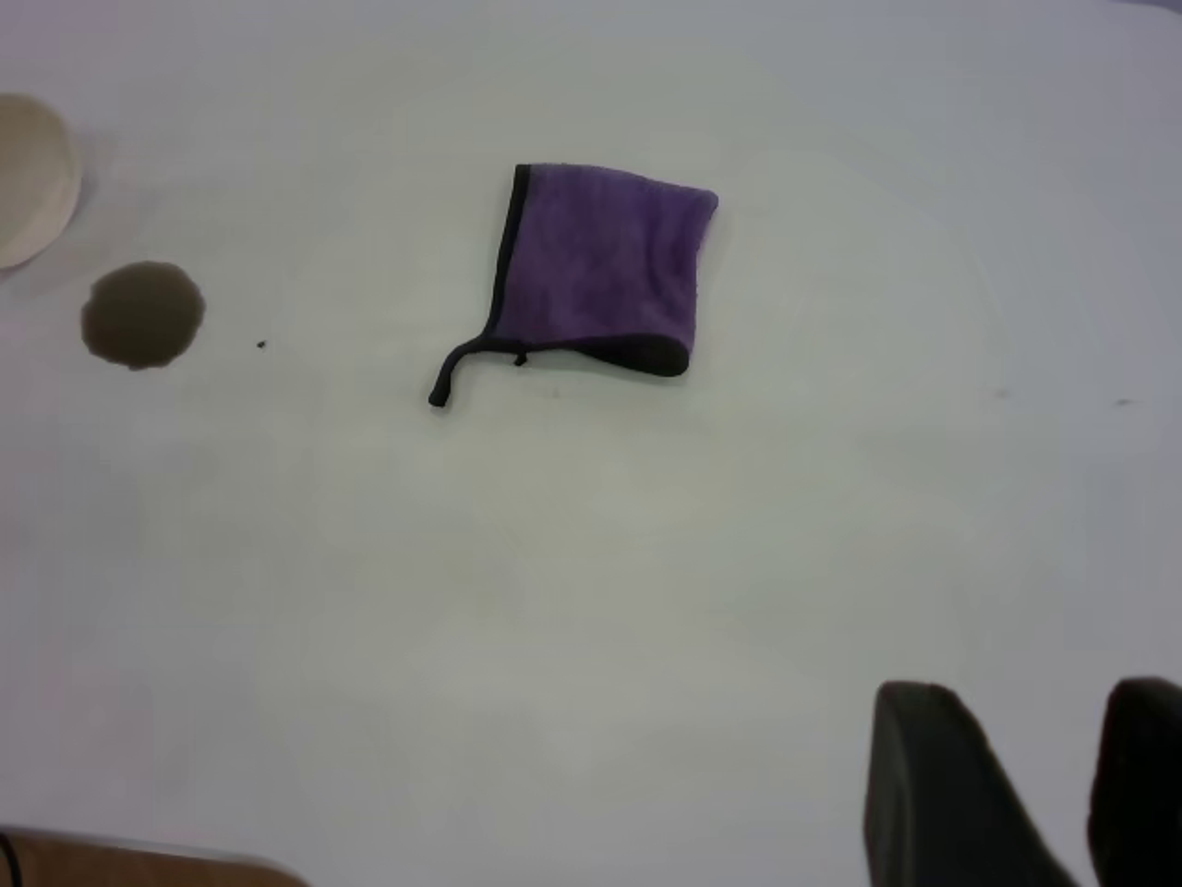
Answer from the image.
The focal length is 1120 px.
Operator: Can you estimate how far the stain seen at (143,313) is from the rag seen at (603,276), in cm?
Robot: 23.4 cm
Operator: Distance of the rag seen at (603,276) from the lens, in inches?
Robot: 22.7 in
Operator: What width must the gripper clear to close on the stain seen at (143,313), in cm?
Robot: 6.0 cm
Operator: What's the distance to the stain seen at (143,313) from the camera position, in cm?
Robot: 57.3 cm
